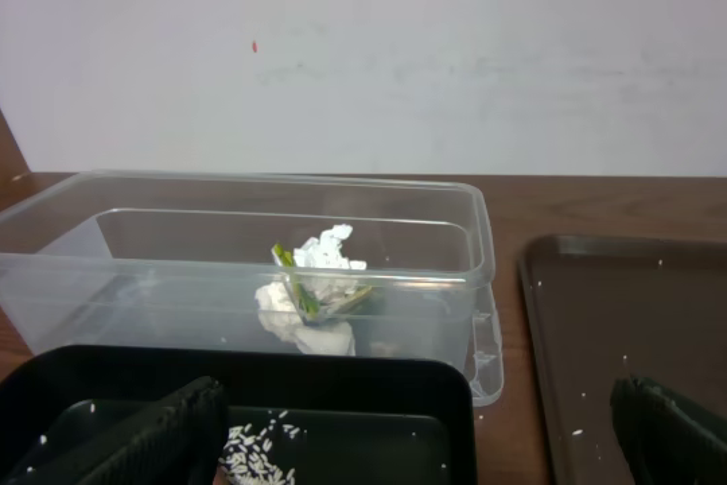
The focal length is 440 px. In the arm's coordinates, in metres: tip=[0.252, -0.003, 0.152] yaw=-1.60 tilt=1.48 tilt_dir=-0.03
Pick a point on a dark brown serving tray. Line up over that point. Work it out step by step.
Dark brown serving tray: at (706, 317)
Going straight down, the gripper lands: below the picture
Offset right in the picture ≈ 0.246 m
Offset up in the picture ≈ 0.215 m
Picture right, in the arm's axes = (cos(yaw), sin(yaw)) = (cos(-1.60), sin(-1.60)) = (-0.029, -1.000)
Picture up, in the arm's axes = (-sin(yaw), cos(yaw)) = (1.000, -0.029)
Move = offset right · picture right + offset up · picture up = 0.246 · (-0.029, -1.000) + 0.215 · (1.000, -0.029) = (0.208, -0.252) m
New position = tip + move = (0.252, -0.003) + (0.208, -0.252) = (0.460, -0.255) m
Length of the move = √(0.208² + (-0.252)²) = 0.327 m
Already lined up (within 0.02 m)? 0.327 ≥ 0.02, so no
